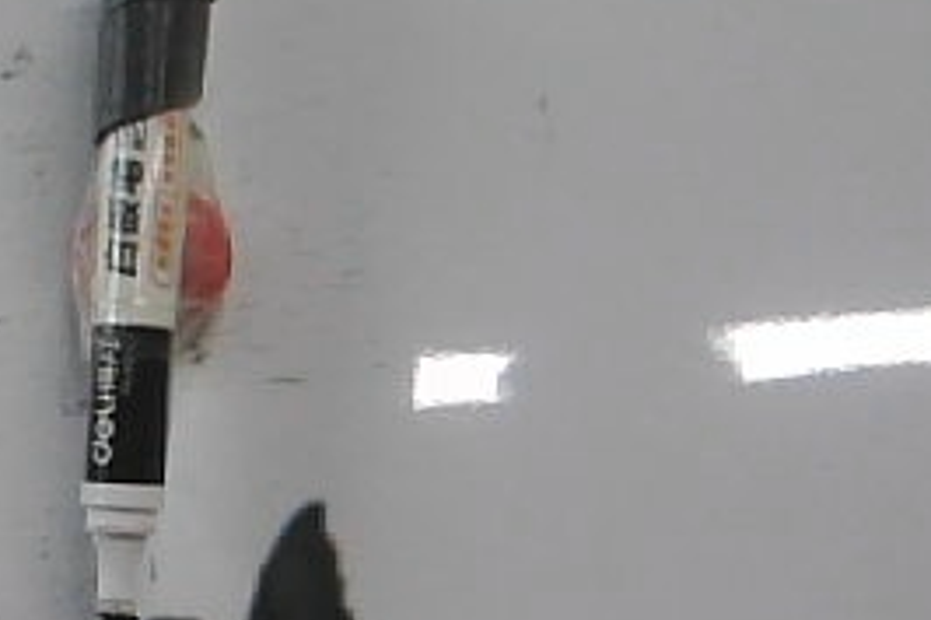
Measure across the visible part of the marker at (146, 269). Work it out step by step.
True size: about 1.6 cm
Opposite edges: (94, 266), (181, 271)
Apparent size = sqrt((181 - 94)^2 + (271 - 266)^2) = 87 px
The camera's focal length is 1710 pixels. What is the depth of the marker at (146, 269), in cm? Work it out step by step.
Depth = focal length * true size / apparent size = 1710 * 1.6 / 87 = 31.4 cm
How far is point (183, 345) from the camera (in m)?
0.324
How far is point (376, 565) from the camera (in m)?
0.324
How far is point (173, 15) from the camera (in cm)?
30.5
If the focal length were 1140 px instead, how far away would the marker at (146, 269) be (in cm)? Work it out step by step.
Depth = focal length * true size / apparent size = 1140 * 1.6 / 87 = 21.0 cm
